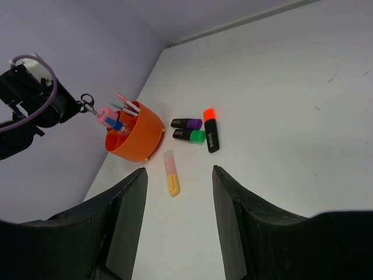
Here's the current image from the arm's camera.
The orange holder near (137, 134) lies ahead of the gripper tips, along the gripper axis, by 280 mm.
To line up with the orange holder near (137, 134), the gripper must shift left.
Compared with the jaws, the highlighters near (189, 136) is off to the right.
